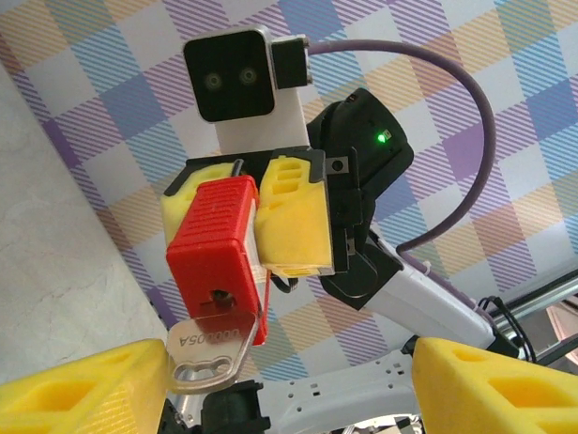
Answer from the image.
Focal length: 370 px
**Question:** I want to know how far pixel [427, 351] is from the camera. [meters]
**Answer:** 0.084 m

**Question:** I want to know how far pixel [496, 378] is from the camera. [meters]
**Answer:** 0.070 m

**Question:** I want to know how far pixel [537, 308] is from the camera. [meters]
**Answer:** 0.746 m

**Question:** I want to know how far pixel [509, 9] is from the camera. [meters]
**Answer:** 0.660 m

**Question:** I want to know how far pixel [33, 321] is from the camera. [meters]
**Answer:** 0.368 m

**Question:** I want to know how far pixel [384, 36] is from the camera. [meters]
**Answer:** 0.657 m

